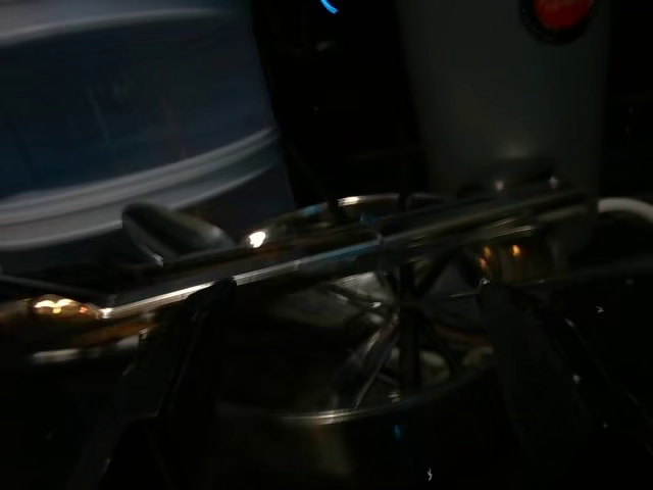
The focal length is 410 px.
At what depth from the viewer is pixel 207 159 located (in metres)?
0.324

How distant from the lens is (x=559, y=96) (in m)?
0.209

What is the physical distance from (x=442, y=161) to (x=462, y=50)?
6.9 cm

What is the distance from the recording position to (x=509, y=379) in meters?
0.089

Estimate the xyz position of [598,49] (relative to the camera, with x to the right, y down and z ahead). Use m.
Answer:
(0.144, -0.104, 0.205)

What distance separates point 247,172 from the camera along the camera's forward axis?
0.333m

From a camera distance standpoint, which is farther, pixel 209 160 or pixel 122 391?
pixel 209 160

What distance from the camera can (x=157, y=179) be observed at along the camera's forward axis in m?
0.315

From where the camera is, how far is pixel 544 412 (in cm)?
7.4

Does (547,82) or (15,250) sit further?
(15,250)

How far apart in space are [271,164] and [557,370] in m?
0.300

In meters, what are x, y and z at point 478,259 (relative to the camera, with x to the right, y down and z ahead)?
(0.070, 0.005, 0.182)

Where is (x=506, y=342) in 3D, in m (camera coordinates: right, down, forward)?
(0.042, 0.021, 0.092)

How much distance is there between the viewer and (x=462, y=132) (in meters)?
0.234

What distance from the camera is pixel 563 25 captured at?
7.59 inches

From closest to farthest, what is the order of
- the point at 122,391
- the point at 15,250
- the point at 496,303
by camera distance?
the point at 122,391 < the point at 496,303 < the point at 15,250

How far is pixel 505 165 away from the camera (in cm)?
23.0

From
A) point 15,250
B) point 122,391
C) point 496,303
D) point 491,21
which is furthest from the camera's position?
point 15,250

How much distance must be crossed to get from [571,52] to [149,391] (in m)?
0.240

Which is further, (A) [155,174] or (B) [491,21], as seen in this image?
(A) [155,174]

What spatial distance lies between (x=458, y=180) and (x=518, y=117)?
0.051 metres

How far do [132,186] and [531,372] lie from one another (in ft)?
1.013

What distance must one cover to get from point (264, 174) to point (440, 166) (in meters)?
0.150
